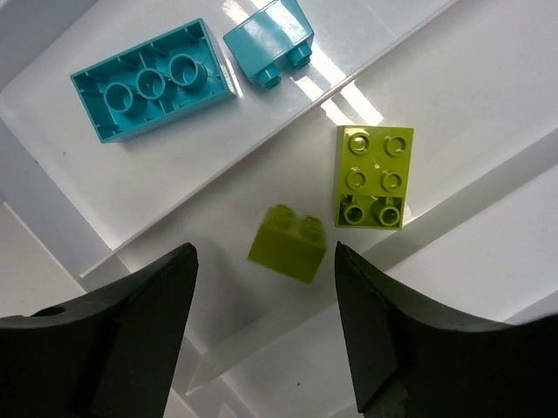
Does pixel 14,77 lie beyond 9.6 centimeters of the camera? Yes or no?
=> yes
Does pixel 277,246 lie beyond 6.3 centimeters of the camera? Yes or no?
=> yes
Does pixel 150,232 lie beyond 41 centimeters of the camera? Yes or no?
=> no
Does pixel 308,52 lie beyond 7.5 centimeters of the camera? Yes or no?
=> yes
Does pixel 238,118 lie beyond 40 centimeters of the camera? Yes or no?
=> no
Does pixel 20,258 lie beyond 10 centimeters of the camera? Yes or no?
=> yes
